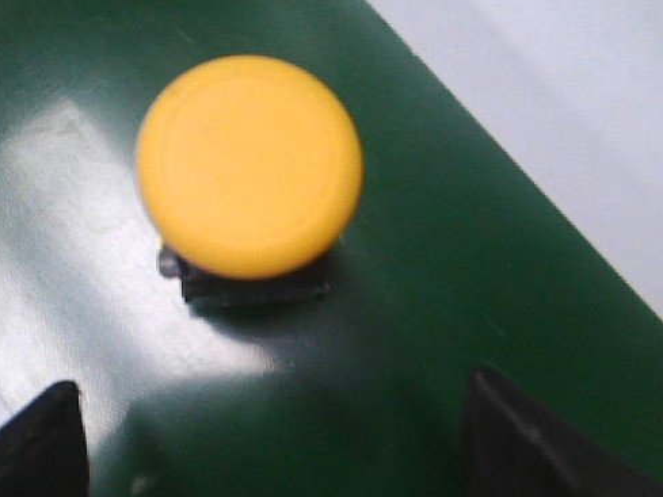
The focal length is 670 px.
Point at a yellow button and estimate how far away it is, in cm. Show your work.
Location: (251, 165)
Endpoints: (211, 60), (287, 271)
Span in the image = √((287 - 211)² + (271 - 60)²) = 224 px
Actual span ≈ 3.8 cm
Depth = focal length · actual span / span in the image = 670 · 3.8 / 224 = 11.4 cm
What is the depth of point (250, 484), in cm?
17.1
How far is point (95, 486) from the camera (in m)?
0.170
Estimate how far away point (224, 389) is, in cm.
17.6
